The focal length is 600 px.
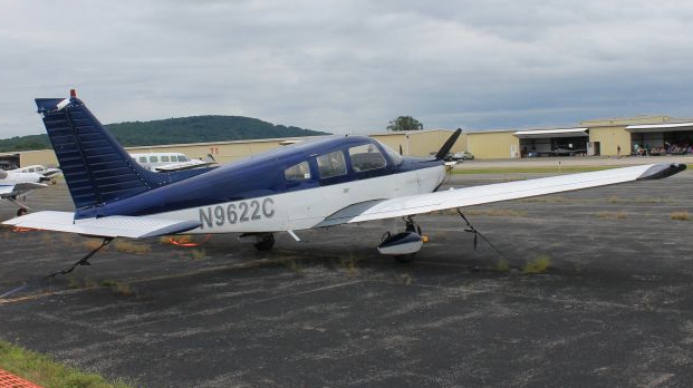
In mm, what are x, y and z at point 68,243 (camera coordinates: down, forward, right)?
(1232, 15036, -6893)

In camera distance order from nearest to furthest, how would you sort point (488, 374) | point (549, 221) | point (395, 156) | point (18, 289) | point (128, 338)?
point (488, 374) < point (128, 338) < point (18, 289) < point (395, 156) < point (549, 221)

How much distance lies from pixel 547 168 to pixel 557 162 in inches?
571

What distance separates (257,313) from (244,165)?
346cm

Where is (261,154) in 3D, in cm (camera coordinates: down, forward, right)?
(-76, 1164, -163)

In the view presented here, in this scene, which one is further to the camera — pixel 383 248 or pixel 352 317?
pixel 383 248

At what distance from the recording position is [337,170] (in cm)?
1115

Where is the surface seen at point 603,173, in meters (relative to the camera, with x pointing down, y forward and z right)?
(-0.34, 9.82, 4.18)

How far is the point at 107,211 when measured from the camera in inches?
369

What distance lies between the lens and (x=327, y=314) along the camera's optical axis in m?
7.56

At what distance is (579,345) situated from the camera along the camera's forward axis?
6021 mm

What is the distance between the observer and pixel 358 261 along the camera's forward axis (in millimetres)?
11276

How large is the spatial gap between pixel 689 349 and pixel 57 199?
34.6 meters

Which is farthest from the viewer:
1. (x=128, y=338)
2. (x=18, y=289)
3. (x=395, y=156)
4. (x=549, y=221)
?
(x=549, y=221)

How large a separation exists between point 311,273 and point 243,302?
207 centimetres

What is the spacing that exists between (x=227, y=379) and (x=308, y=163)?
232 inches

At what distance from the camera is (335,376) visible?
544 centimetres

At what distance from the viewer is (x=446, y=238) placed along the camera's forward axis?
13875 mm

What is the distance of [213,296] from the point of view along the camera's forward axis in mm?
8873

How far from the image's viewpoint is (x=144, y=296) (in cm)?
901

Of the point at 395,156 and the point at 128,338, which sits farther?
the point at 395,156

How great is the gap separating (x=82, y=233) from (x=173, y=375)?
3983mm

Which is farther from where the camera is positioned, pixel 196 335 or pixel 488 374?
pixel 196 335
